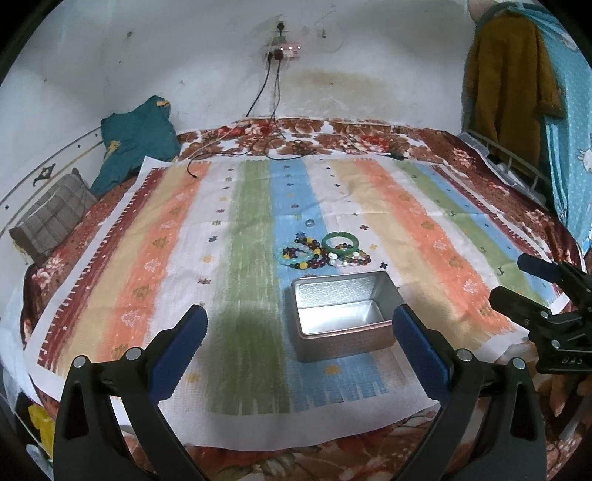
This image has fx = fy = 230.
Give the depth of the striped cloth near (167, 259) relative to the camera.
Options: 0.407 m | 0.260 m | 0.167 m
0.407 m
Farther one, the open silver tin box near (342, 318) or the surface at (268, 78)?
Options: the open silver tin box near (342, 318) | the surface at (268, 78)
the surface at (268, 78)
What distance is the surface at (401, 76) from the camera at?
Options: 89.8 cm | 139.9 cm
89.8 cm
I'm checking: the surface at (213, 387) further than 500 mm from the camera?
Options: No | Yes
No
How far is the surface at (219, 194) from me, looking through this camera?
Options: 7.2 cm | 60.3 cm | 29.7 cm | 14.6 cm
60.3 cm
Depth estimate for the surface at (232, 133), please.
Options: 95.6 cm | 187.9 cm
95.6 cm
